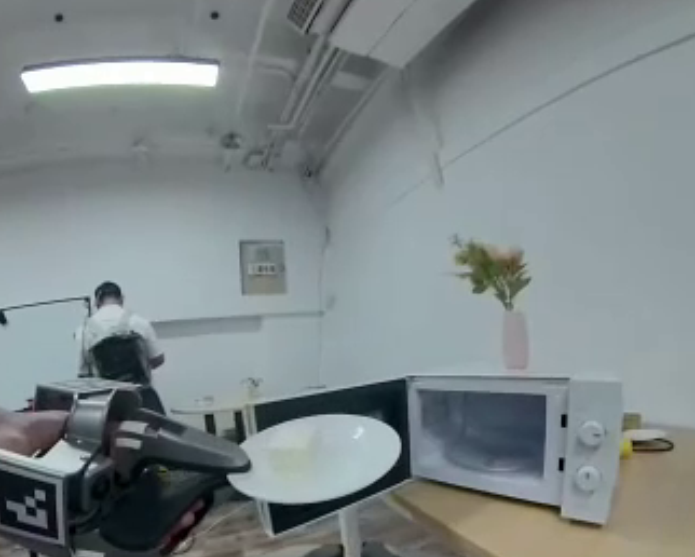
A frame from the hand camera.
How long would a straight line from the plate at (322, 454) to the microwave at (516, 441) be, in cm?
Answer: About 47 centimeters apart.
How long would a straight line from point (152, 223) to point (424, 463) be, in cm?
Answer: About 320 centimeters apart.
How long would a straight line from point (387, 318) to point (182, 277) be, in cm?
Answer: About 193 centimeters apart.
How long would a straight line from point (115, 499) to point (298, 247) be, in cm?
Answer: About 342 centimeters apart.
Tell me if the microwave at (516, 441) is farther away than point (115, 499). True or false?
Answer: True
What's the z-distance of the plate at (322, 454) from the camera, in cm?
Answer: It's 25 centimeters away.
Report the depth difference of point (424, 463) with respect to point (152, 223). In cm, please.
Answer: Depth difference is -230 centimeters.
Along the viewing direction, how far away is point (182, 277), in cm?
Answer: Roughly 294 centimeters from the viewpoint.
